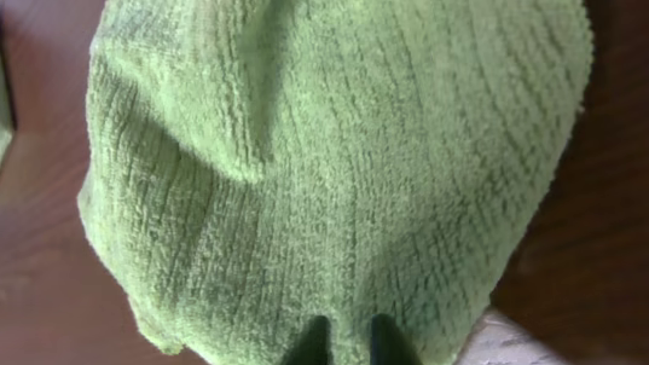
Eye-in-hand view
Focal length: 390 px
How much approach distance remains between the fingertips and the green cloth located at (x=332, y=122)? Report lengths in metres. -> 0.052
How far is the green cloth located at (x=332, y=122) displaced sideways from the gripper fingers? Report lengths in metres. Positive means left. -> 0.005
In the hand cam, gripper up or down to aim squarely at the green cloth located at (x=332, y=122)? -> up
